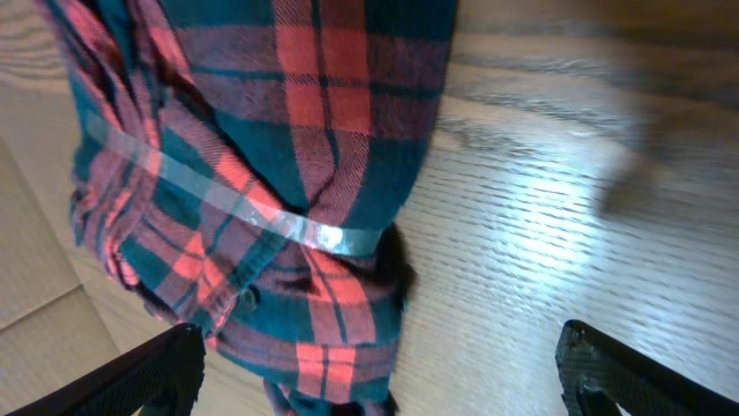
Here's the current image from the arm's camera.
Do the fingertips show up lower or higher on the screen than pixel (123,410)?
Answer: In the image, the fingertips appear higher than pixel (123,410).
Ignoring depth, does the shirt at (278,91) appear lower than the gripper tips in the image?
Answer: No.
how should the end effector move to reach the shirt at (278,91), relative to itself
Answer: The move that takes the tool tip to the shirt, in its own frame, is 1.1 inches to the left, 2.1 inches up and 2.1 inches forward.
